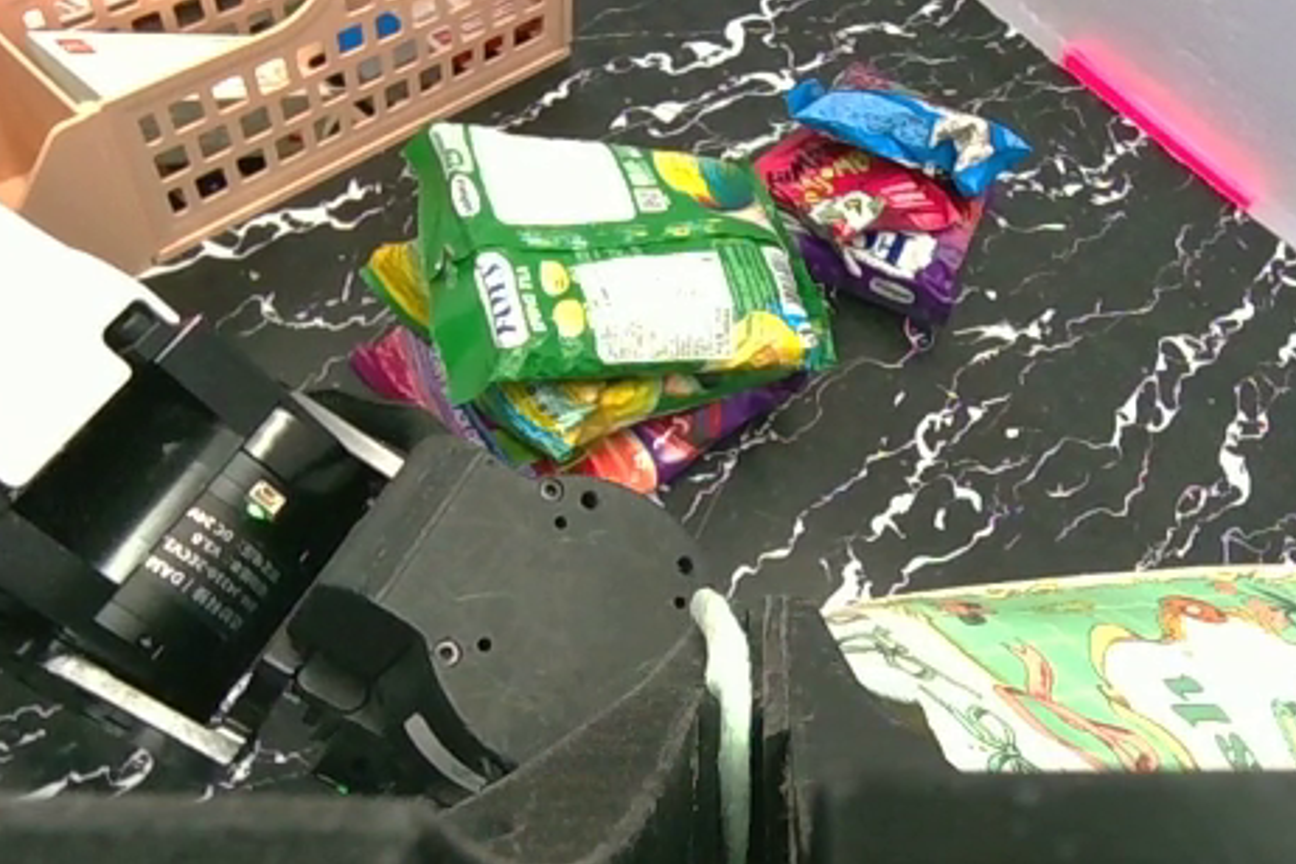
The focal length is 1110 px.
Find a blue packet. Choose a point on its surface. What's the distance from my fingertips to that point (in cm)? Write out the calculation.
Where the fingertips would meet: at (752, 617), depth ~ 14.9 cm
Blue packet: at (862, 110), depth ~ 54.5 cm
Forward = object depth - fingertip depth = 54.5 - 14.9 = 39.6 cm
Right of the fingertips ~ 3.3 cm
Down from the fingertips ~ -20.6 cm
Distance = sqrt(forward**2 + right**2 + down**2) = sqrt(39.6**2 + 3.3**2 + (-20.6)**2) = 44.8 cm
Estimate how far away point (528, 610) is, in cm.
19.2
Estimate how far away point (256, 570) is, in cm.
23.0
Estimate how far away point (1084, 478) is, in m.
0.545
